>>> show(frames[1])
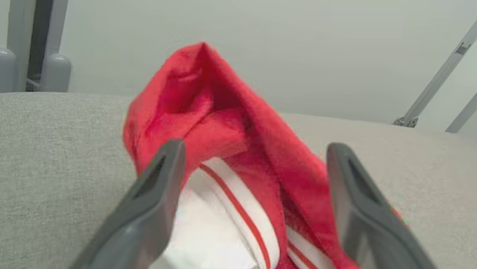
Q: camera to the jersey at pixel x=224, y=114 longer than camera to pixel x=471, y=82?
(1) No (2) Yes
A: 1
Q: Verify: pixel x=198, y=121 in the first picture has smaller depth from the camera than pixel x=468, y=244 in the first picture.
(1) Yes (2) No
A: 1
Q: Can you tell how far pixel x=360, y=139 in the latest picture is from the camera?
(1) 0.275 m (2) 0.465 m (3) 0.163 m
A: 2
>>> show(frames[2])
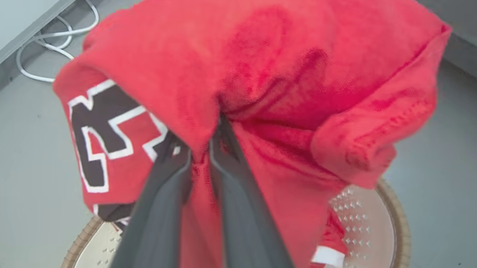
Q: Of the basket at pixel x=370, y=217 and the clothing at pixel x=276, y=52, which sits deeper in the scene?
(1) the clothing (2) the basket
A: 2
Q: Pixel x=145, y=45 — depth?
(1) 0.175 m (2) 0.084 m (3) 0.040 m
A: 2
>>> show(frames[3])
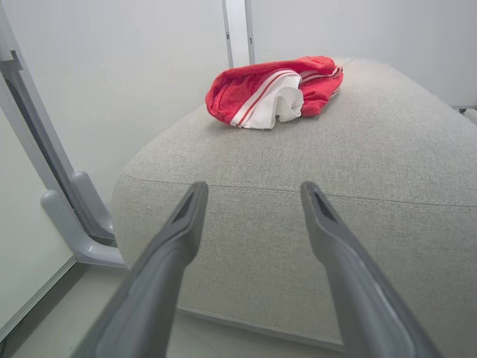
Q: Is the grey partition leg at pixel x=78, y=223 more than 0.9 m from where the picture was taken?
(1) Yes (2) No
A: 2
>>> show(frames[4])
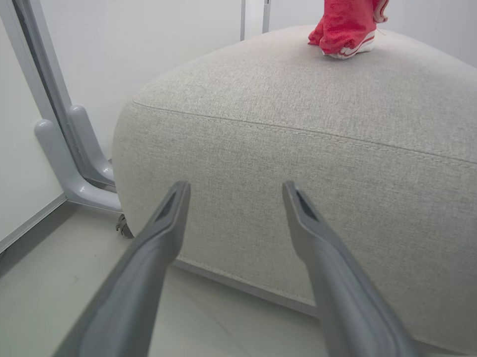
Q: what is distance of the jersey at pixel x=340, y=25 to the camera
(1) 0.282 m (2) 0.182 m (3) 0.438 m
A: 1
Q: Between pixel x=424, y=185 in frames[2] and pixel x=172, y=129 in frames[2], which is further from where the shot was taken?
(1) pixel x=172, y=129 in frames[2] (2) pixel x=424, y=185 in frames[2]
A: 2
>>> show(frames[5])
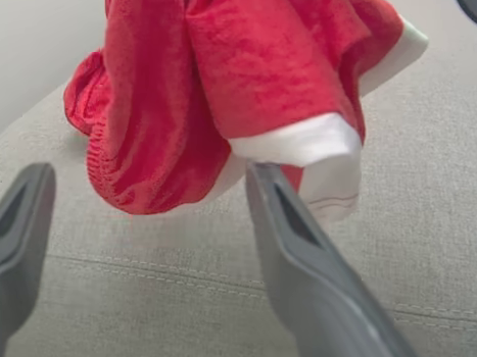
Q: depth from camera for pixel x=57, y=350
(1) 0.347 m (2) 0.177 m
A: 1
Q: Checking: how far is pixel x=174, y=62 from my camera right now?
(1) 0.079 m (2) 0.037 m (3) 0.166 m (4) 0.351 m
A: 3
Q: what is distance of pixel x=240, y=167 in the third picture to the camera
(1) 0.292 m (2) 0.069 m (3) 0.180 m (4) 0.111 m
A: 1
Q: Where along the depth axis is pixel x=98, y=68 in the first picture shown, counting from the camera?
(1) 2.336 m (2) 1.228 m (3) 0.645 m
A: 3
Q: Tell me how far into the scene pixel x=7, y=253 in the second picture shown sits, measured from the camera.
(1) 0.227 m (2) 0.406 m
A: 2
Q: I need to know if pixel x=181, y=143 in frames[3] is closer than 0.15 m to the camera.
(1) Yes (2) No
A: 2
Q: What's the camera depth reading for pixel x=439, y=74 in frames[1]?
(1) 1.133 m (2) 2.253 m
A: 1
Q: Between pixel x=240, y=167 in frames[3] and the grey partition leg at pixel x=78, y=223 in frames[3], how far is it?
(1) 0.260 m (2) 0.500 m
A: 2
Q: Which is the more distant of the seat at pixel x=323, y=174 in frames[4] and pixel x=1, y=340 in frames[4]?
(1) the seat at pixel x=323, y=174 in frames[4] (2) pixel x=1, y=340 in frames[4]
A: 2
